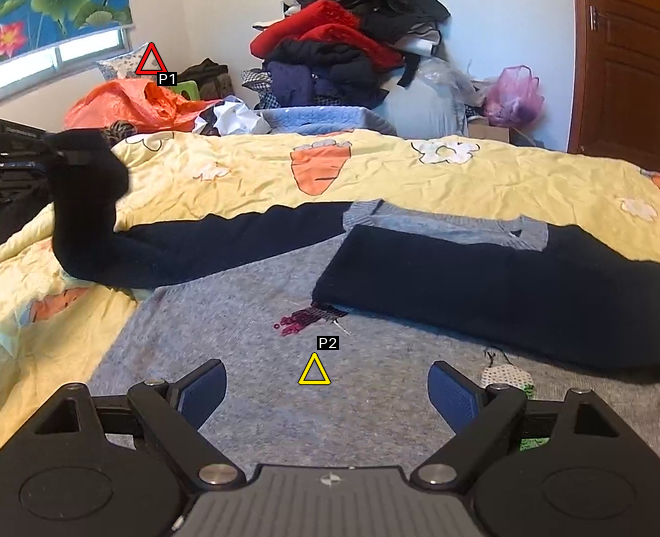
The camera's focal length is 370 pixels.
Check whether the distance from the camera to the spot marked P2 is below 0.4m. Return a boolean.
True
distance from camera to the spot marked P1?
About 1.869m.
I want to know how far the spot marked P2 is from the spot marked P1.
About 2.406m.
